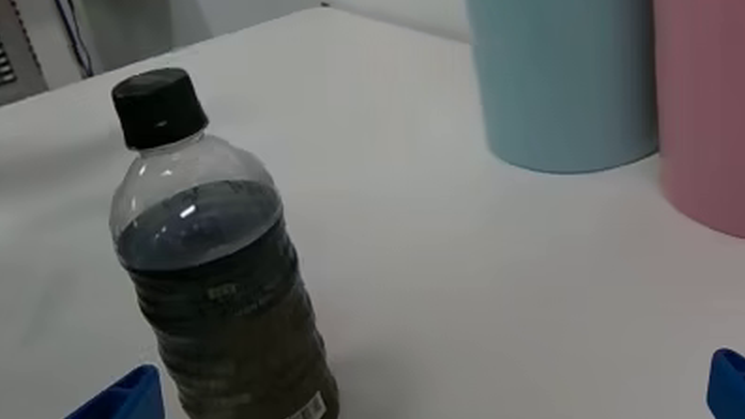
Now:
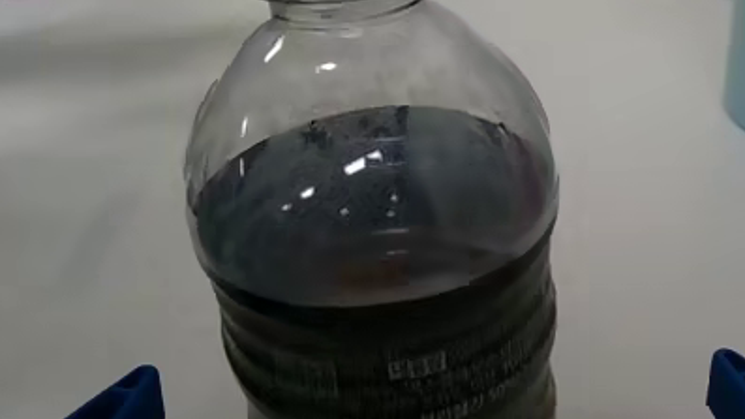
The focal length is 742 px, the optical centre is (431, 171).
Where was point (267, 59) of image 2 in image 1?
[140, 174]
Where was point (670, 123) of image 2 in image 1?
[447, 159]
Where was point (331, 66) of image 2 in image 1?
[167, 172]
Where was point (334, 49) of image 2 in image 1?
[167, 166]
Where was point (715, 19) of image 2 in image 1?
hidden
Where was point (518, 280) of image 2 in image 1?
[263, 247]
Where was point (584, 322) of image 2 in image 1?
[374, 294]
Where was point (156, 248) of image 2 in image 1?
[93, 300]
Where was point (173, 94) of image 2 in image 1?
[87, 192]
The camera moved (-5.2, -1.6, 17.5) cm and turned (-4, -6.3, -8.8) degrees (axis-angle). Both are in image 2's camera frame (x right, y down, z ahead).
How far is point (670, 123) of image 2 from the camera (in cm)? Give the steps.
Match in image 1: (447, 159)
Lens distortion: small
With the camera's turn undone = (447, 159) rotated by (4, 6.3, 8.8) degrees = (535, 116)
Parallax in x = 535 − 670 = -135 px
Pixels from centre = 535 − 431 = 104 px
Depth = (focal length × move right − pixels from centre × move ahead) / parallax = (742 × (-5.2) − 104 × 17.5) / (-135) = (-3858.4 − 1820) / (-135) = -5678.4 / (-135) = 42.1 cm
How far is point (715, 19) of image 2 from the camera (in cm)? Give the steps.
Match in image 1: hidden, so can't triangulate
Depth ≈ 55.1 cm
